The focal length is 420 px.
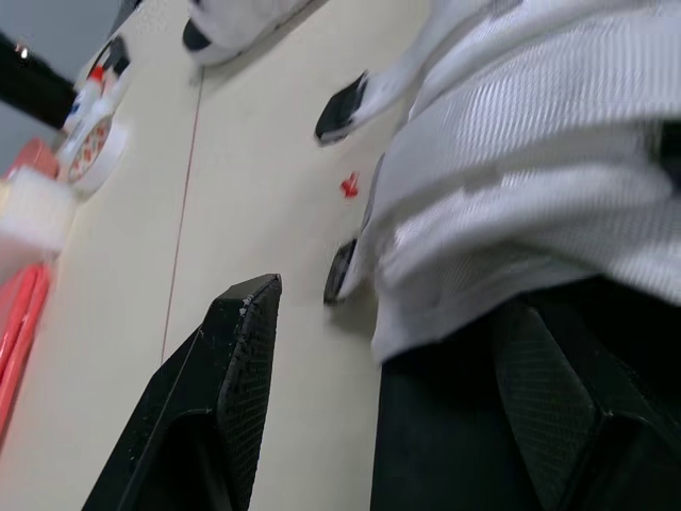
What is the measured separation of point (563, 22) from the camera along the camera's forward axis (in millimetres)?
77

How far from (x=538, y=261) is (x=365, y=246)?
0.149ft

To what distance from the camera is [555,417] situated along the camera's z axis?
0.07 m

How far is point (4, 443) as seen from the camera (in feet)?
1.13

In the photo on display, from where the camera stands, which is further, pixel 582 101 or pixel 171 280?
pixel 171 280

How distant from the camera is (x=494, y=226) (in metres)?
0.07

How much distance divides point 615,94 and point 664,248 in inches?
1.03

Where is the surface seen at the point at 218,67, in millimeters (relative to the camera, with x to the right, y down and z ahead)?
(-108, -161, 357)

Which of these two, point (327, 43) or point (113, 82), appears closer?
point (327, 43)

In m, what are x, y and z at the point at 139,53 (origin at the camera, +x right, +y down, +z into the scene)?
(-0.272, -0.268, 0.552)

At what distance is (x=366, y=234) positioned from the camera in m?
0.11

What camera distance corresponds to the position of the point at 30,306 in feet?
1.32

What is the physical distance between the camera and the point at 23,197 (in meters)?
0.44

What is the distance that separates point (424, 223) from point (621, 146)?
0.117 feet

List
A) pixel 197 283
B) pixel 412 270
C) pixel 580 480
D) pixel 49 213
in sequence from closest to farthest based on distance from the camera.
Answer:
pixel 580 480 → pixel 412 270 → pixel 197 283 → pixel 49 213

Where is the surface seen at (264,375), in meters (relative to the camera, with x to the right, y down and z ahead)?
(-0.016, 0.024, 0.083)

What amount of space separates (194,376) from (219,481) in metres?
0.02

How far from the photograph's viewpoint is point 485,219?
7.4cm

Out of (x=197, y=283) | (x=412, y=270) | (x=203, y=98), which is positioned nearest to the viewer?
(x=412, y=270)

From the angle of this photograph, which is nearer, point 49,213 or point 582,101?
point 582,101

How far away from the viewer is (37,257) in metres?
0.44

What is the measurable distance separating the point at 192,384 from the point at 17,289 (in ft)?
1.53

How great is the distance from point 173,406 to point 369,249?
2.51 inches
